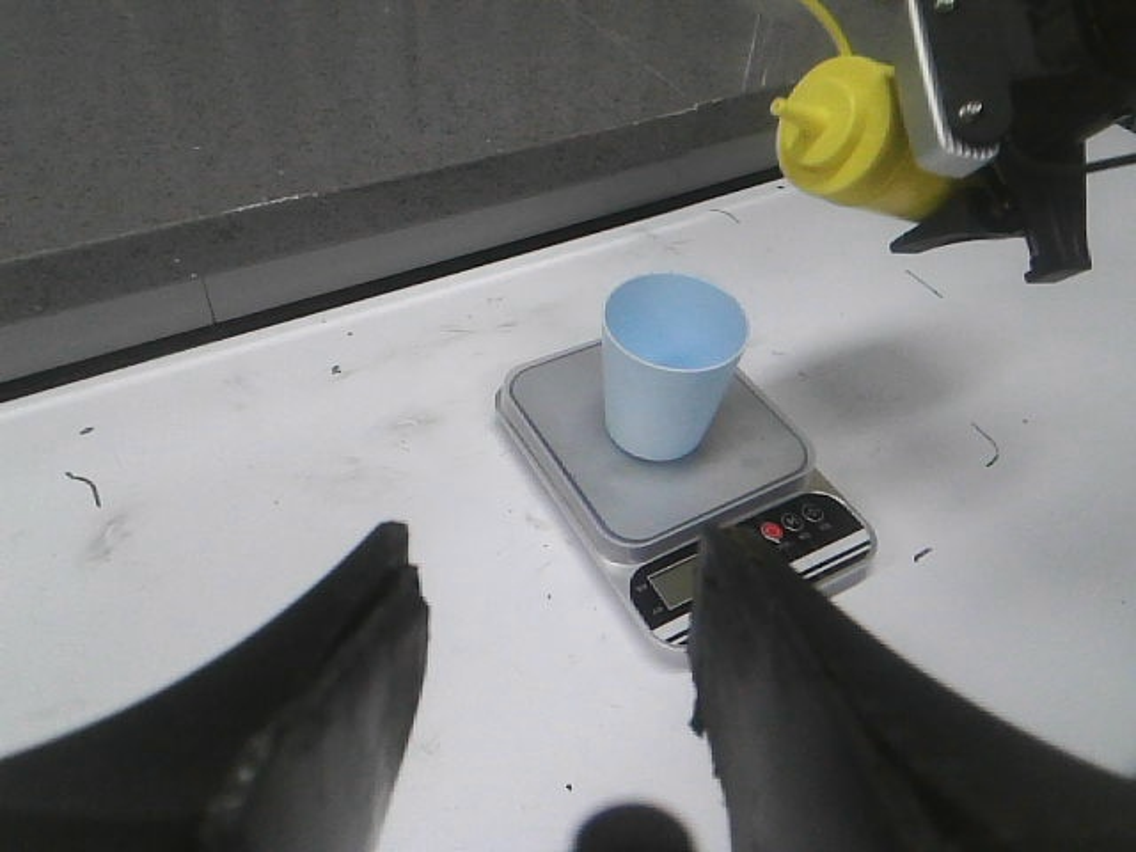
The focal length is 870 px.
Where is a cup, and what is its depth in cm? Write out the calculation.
Pixel: (677, 332)
Edges: (675, 274), (675, 458)
Size in the image = 458 - 274 = 184 px
Real size ~ 9.9 cm
Distance from the camera = focal length * real size / size in the image = 870 * 9.9 / 184 = 46.8 cm
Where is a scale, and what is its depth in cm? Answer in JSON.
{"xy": [636, 513], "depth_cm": 45.2}
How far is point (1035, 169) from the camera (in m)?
0.355
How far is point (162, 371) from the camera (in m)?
0.555
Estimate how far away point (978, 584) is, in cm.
47.1
